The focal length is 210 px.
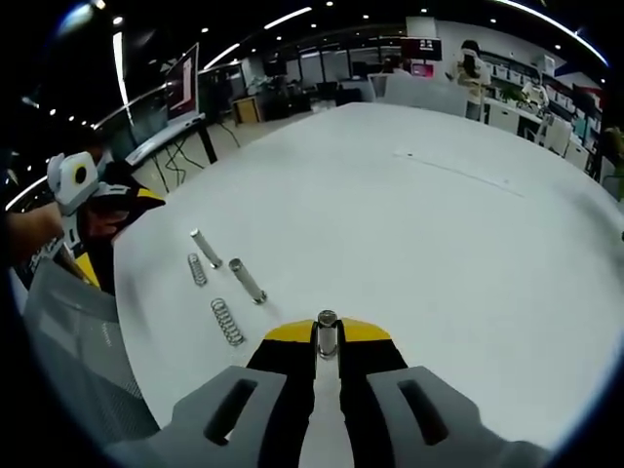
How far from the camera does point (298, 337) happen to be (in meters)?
0.09

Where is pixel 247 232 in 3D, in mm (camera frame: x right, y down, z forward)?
(-101, 1, 278)

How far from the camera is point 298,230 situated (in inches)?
10.44

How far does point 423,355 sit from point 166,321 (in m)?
0.28

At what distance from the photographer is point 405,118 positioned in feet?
2.09

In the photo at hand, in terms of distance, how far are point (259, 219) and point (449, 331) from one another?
0.902 ft

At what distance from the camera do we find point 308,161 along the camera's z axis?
1.380ft

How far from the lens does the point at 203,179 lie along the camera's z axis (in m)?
0.47

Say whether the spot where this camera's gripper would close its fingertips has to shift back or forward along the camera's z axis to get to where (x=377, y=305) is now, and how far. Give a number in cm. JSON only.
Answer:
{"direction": "forward", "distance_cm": 4.9}

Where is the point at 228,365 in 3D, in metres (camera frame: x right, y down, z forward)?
(-0.082, 0.121, 0.145)

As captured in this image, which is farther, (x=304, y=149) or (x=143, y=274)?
(x=304, y=149)

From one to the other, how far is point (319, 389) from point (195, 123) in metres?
0.64

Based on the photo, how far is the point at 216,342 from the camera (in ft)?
0.53

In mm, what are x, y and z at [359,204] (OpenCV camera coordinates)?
(56, -38, 286)

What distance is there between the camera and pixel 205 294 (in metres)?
0.21

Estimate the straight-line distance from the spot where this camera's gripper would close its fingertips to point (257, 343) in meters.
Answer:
0.08

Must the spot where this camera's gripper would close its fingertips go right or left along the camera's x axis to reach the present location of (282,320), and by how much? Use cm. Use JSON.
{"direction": "left", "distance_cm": 3.8}

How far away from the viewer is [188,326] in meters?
0.18

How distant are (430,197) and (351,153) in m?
0.21

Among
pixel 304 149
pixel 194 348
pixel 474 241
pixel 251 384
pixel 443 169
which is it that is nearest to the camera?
pixel 251 384

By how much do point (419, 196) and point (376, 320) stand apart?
20.1 cm

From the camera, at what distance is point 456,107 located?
734mm

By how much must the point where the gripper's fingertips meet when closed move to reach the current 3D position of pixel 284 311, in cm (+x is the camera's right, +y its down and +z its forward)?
(-3.7, 1.4, 5.8)

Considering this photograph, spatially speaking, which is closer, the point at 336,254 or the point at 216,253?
the point at 336,254

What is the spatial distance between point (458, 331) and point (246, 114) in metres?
5.30

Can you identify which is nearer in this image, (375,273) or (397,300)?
(397,300)

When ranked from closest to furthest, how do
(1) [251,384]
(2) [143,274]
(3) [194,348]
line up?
(1) [251,384] → (3) [194,348] → (2) [143,274]
